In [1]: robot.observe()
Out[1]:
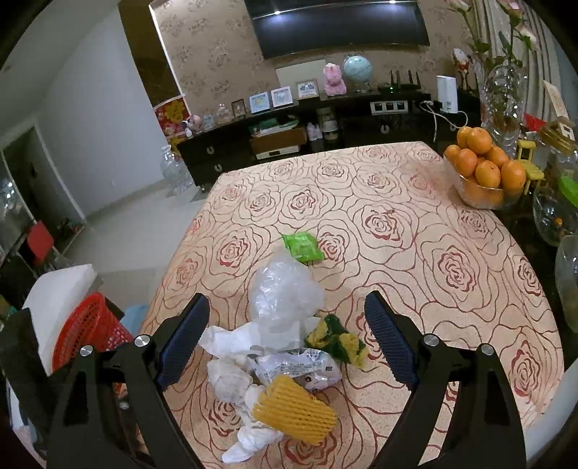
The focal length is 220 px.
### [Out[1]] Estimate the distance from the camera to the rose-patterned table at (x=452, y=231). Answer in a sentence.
The rose-patterned table at (x=452, y=231) sits about 0.285 m away.

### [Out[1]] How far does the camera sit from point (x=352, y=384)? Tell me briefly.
Depth: 0.185 m.

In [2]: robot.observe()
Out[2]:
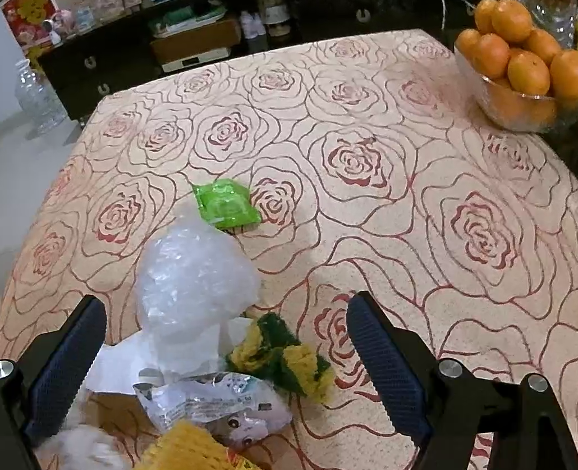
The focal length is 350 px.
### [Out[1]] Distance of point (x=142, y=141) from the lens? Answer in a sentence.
I'd say 1.731 m.

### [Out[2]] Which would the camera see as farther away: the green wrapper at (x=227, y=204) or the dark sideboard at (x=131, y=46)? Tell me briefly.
Farther: the dark sideboard

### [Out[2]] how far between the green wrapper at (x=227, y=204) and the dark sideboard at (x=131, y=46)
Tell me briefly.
approx 1.234 m

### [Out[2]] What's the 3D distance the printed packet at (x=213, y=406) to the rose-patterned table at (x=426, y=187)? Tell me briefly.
About 0.252 m, straight-line.

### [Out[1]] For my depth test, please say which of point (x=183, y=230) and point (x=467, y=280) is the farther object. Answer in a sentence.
Point (x=183, y=230) is further.

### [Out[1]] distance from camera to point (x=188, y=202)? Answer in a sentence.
The camera is 1.586 m from point (x=188, y=202).

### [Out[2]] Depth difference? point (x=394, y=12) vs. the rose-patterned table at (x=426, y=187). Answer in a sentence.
The gap is 0.764 m.

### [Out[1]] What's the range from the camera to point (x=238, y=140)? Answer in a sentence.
It's 1.319 m away.

